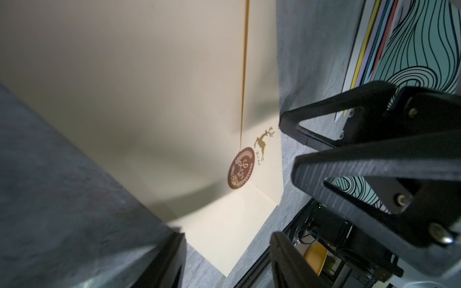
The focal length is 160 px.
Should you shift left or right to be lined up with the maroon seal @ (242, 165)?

right

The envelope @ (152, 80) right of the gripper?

no

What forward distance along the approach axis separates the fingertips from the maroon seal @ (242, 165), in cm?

roughly 4.0cm

